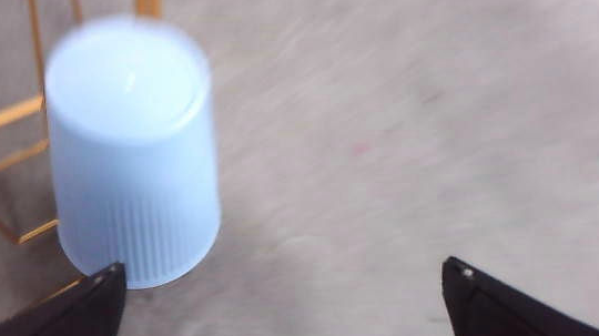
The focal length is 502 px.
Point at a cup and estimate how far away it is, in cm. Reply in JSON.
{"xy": [134, 146], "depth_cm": 17.6}
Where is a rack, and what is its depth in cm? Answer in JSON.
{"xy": [11, 115], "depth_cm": 33.4}
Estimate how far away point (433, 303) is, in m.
0.33
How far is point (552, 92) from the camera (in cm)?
45.7
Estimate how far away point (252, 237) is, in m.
0.33
